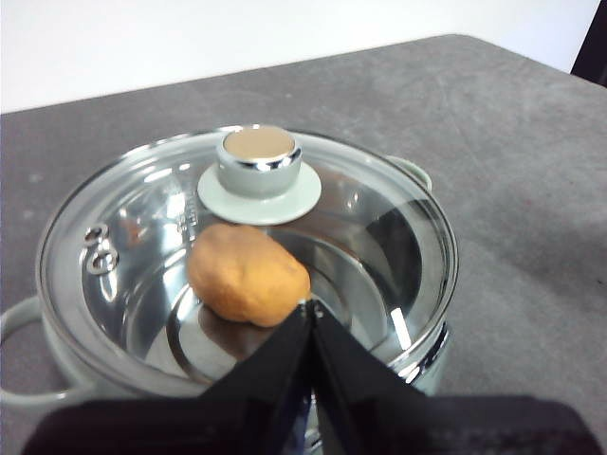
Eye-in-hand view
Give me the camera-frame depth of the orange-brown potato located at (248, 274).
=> Roughly 290 mm.
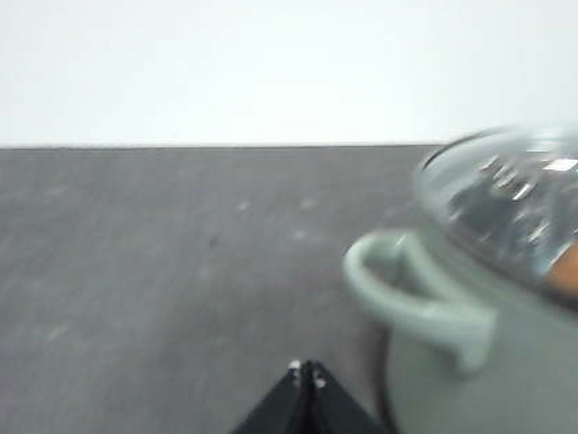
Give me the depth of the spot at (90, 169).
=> Roughly 683 mm.
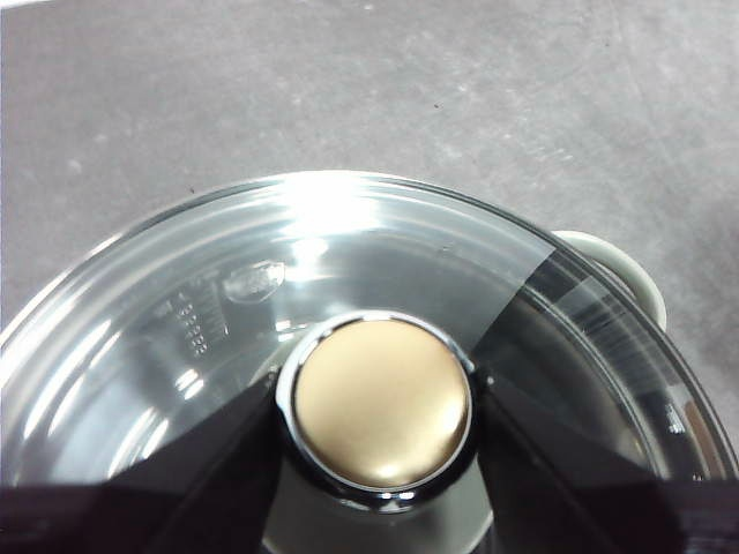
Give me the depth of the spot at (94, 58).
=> Roughly 456 mm.
